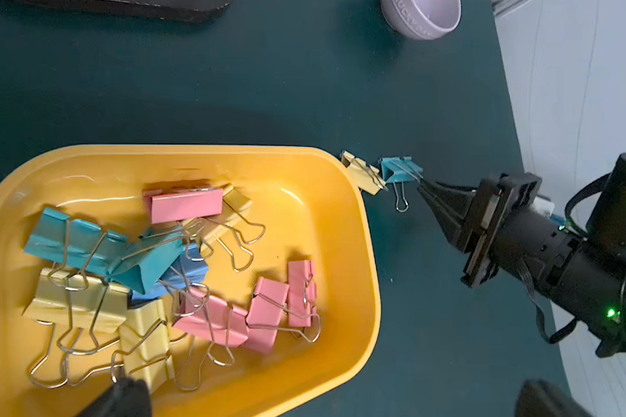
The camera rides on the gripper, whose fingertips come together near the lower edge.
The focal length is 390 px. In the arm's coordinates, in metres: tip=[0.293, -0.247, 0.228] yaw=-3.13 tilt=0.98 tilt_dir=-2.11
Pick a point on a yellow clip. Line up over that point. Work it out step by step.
Yellow clip: pixel (46, 310)
Spot straight below the gripper: (140, 351)
Gap right in the image: about -0.052 m
Gap up in the image: about 0.023 m
Image right, in the arm's axes = (cos(yaw), sin(yaw)) = (cos(-3.13), sin(-3.13)) = (-1.000, -0.012)
Image up, in the arm's axes = (-sin(yaw), cos(yaw)) = (0.012, -1.000)
Move = gap right * image right + gap up * image up = -0.052 * (-1.000, -0.012) + 0.023 * (0.012, -1.000) = (0.052, -0.022) m
Goal = tip + move = (0.293, -0.247) + (0.052, -0.022) = (0.345, -0.269) m
Length of the move = sqrt(0.052^2 + (-0.022)^2) = 0.056 m
Lined up before moving (within 0.02 m)? 0.056 >= 0.02, so no
